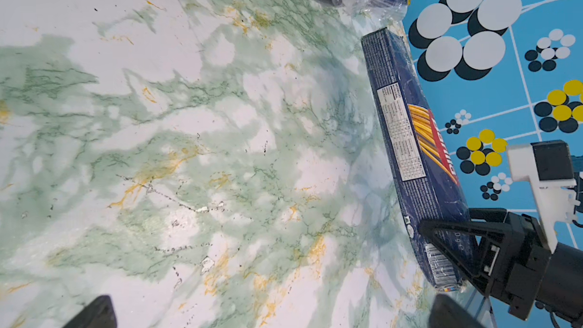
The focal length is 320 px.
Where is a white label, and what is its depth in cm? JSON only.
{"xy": [405, 148], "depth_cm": 35.6}
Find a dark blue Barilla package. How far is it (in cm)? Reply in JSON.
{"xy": [431, 198], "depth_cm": 34.2}
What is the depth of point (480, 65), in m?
0.709
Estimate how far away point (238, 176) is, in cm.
27.2
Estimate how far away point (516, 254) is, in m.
0.294
